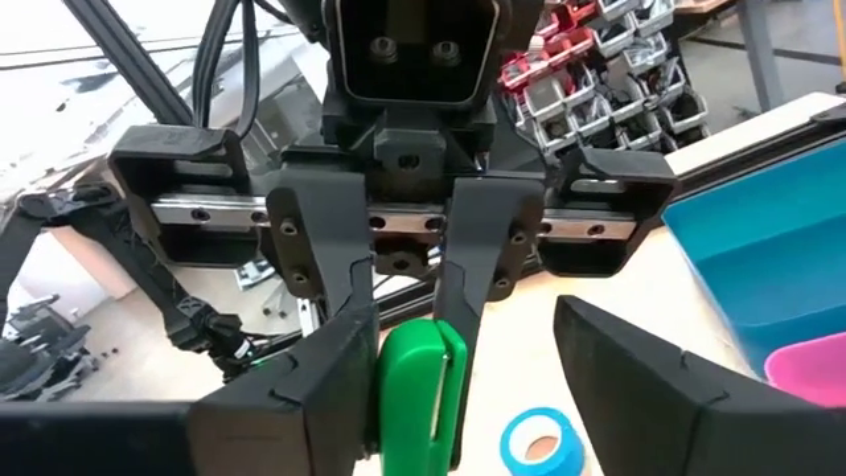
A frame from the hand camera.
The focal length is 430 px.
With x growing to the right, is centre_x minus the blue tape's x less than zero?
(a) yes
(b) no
(a)
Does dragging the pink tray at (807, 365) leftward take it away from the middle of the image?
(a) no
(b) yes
(a)
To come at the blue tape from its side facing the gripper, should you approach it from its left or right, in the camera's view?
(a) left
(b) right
(a)
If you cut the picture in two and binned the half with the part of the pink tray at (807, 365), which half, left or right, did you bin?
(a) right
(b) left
(a)
